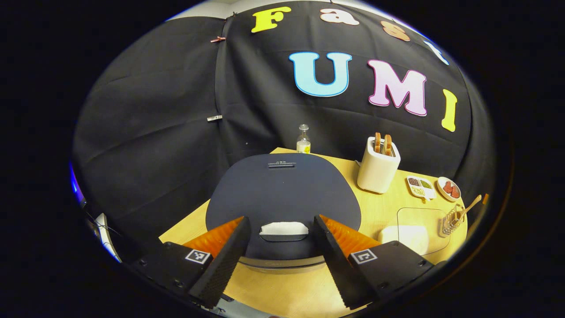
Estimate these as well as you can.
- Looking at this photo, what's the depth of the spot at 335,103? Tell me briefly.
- I'd say 633 millimeters.
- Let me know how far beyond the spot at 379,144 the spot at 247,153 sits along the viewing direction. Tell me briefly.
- 573 millimeters.
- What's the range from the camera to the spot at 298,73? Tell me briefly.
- Somewhere near 636 millimeters.
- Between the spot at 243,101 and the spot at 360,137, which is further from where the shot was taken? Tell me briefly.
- The spot at 243,101, by depth.
